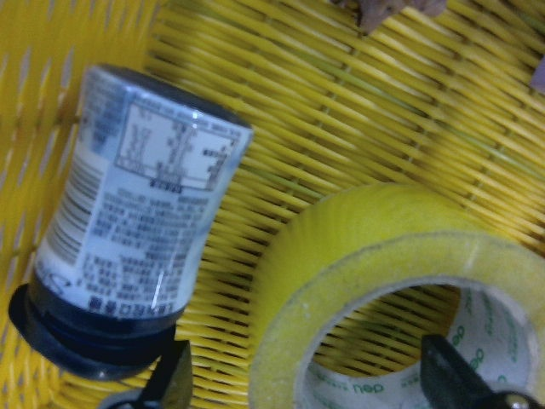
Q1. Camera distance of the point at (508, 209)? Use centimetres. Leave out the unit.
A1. 16.8

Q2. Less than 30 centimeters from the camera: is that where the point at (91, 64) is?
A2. yes

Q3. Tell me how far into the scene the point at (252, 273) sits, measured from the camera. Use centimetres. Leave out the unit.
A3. 16.8

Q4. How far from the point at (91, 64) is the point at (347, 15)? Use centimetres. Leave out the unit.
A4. 8.7

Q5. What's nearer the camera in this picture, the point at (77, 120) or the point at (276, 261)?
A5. point at (77, 120)

